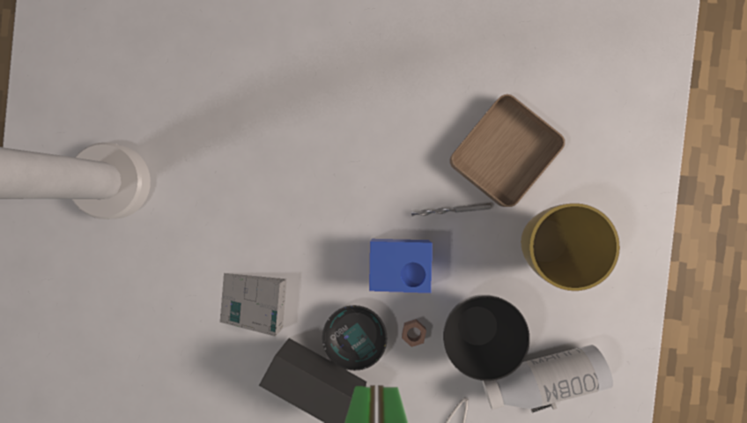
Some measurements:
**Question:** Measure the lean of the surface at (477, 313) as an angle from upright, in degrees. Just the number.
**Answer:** 90

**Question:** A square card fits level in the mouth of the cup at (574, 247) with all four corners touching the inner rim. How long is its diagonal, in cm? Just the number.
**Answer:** 8

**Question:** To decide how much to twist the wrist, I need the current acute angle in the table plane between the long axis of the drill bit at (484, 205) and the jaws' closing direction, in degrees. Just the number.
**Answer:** 6

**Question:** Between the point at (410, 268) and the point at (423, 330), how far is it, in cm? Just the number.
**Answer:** 8

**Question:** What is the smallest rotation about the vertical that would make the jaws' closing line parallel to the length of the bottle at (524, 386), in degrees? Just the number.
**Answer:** 16

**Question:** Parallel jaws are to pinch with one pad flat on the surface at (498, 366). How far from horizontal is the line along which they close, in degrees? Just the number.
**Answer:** 20

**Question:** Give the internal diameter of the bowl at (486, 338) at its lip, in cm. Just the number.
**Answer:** 9

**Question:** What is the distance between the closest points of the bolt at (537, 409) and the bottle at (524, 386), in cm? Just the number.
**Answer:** 1

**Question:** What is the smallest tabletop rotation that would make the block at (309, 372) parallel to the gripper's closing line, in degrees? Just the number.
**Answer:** 28

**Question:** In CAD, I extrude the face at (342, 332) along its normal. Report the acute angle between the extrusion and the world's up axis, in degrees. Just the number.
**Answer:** 0

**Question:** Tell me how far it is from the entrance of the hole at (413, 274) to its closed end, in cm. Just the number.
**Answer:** 1

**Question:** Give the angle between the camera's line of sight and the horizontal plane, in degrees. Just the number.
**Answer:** 87

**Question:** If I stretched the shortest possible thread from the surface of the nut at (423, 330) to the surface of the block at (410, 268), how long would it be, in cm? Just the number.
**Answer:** 4

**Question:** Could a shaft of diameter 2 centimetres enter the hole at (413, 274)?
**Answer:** Yes

